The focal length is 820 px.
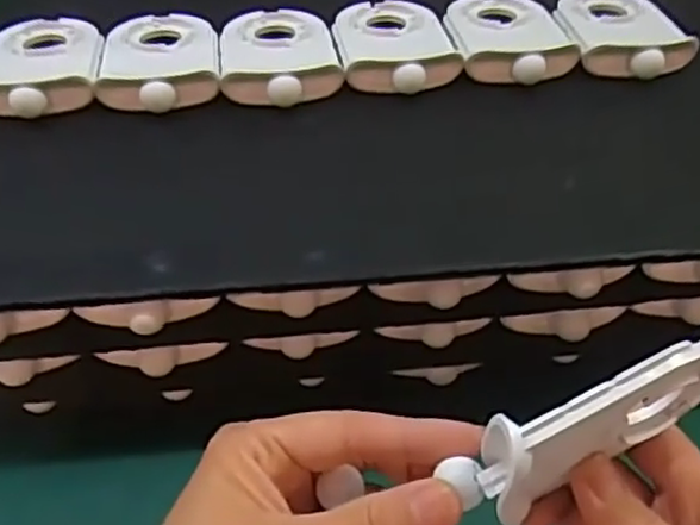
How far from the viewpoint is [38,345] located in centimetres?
33.4

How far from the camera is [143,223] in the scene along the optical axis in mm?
351

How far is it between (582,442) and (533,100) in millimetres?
207

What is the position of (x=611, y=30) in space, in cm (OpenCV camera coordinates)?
(14.1, -12.5, 43.6)

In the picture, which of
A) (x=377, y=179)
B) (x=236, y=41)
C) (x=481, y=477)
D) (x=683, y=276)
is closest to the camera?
(x=481, y=477)

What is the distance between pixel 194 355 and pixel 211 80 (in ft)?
0.44

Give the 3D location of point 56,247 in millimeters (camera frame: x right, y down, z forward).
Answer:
(-121, -6, 340)

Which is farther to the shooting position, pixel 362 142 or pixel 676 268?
pixel 362 142

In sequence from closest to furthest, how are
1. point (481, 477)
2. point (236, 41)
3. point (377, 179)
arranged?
point (481, 477) < point (377, 179) < point (236, 41)

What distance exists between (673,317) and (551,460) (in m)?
0.14

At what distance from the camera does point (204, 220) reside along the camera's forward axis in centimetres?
35.7

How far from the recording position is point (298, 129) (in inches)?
15.47

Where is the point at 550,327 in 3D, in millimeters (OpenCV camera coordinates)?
(89, 29, 361)

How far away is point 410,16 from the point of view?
44.6 cm

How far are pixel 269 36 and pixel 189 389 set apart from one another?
7.51 inches

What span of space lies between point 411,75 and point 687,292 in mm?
162

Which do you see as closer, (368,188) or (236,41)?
(368,188)

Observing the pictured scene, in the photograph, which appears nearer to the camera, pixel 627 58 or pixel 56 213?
pixel 56 213

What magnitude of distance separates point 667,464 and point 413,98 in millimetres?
213

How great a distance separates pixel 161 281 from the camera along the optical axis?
1.043 feet

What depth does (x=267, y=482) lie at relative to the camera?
0.26 metres

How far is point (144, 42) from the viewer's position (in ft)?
1.40

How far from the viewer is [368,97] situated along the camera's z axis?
1.327 ft
